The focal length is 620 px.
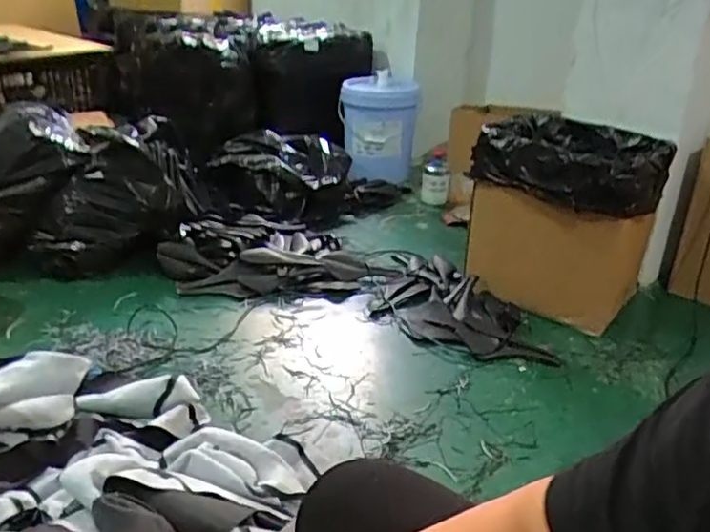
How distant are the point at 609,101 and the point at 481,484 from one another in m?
1.072

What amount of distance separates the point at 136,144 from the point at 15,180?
31.6 centimetres

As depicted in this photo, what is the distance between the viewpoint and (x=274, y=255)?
1731 mm

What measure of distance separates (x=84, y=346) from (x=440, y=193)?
1.379 m

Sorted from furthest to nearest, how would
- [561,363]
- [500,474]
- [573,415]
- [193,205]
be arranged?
[193,205]
[561,363]
[573,415]
[500,474]

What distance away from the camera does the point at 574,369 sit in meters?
1.405

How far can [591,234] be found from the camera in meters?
1.474

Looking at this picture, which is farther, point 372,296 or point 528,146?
point 372,296

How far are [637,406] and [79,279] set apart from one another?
4.453 ft

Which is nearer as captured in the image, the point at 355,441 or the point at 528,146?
the point at 355,441

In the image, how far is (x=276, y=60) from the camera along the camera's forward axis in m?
2.673

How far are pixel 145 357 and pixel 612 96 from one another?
52.23 inches

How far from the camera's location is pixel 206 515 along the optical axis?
0.865 metres

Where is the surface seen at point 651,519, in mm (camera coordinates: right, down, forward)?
(126, 108, 271)

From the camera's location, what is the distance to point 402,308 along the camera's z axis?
5.301 feet

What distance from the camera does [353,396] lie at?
128.5 cm

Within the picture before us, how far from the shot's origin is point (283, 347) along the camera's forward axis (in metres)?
1.434

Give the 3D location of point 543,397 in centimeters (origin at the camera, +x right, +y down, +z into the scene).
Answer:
(38.6, 27.0, 130.0)

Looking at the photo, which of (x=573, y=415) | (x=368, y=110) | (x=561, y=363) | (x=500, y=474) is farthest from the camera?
(x=368, y=110)

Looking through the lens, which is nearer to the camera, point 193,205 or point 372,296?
point 372,296

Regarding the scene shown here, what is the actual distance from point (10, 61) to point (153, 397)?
1.556m

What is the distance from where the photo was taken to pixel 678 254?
166.2 centimetres

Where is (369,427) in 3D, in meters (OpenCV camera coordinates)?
(0.028, 0.310, 1.197)
